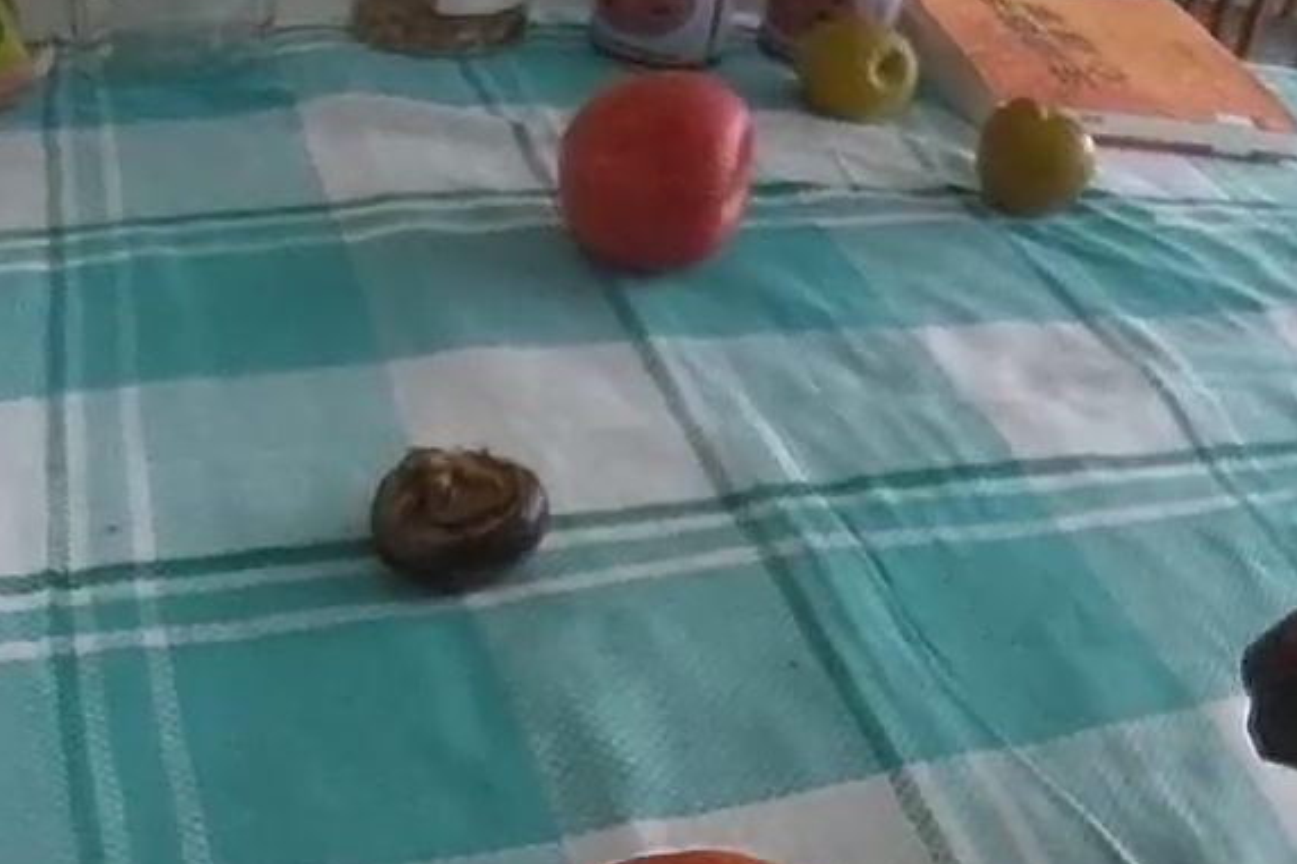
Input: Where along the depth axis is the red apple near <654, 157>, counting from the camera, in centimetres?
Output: 42.8 cm
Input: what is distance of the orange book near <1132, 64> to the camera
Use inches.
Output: 26.0 in
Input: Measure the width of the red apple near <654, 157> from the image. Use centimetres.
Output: 6.2 cm
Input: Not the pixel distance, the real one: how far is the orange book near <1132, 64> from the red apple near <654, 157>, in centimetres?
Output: 36.6 cm
